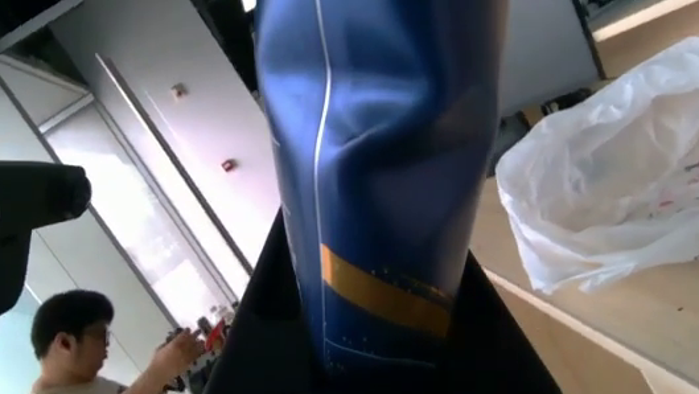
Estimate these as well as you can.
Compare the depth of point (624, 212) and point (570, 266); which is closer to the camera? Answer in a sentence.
The closer one is point (570, 266).
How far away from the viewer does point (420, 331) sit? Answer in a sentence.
The camera is 2.6 inches from point (420, 331).
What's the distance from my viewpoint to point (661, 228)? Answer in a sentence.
The camera is 17.4 inches from point (661, 228).
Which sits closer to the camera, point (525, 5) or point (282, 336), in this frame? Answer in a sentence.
Point (282, 336) is in front.
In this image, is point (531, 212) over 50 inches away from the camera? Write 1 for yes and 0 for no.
0
